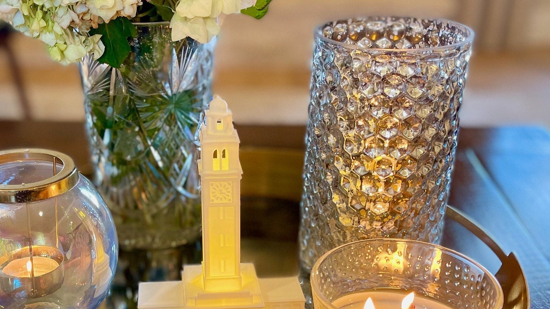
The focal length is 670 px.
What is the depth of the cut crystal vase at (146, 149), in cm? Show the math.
Opposite edges: (148, 23), (135, 248)
True size ≈ 21.7 cm
Apparent size = √((148 - 135)² + (248 - 23)²) = 225 px
Depth = focal length × true size / apparent size = 670 × 21.7 / 225 = 64.6 cm
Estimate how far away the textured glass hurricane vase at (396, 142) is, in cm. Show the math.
Opposite edges: (331, 21), (310, 269)
True size ≈ 20.4 cm
Apparent size = √((331 - 310)² + (269 - 21)²) = 249 px
Depth = focal length × true size / apparent size = 670 × 20.4 / 249 = 54.9 cm
